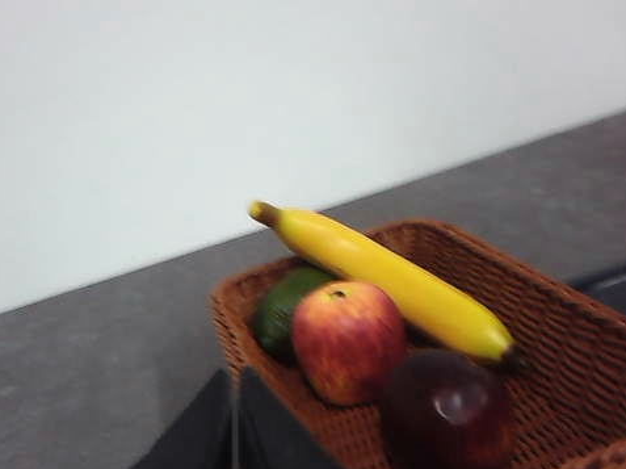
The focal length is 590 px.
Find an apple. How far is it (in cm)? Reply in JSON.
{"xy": [347, 333], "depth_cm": 34.6}
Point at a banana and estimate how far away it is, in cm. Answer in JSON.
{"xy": [452, 317], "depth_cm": 37.2}
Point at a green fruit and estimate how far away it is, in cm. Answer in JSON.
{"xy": [273, 313], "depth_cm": 41.6}
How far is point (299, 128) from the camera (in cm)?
73.2
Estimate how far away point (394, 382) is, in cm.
29.9
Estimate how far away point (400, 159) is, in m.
0.77
